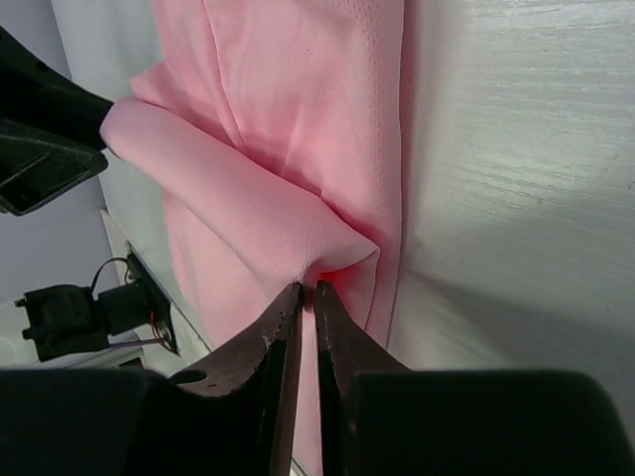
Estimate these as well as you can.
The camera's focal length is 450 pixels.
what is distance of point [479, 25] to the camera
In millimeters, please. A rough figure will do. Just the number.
107
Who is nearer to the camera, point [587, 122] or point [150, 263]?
point [587, 122]
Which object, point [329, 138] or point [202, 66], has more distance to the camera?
point [202, 66]
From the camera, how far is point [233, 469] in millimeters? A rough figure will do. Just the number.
61
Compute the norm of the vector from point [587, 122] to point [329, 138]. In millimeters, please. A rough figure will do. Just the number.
82
